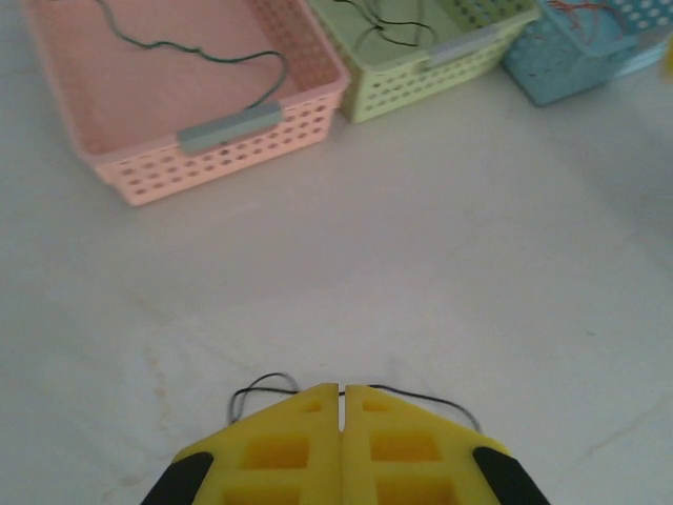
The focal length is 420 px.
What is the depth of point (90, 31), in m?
0.416
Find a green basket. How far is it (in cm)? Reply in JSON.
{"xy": [393, 76], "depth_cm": 36.7}
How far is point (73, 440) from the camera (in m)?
0.285
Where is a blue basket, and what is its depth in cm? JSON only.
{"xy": [557, 60], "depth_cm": 40.4}
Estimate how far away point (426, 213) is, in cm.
38.8
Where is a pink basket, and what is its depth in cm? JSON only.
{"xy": [160, 120], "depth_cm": 38.6}
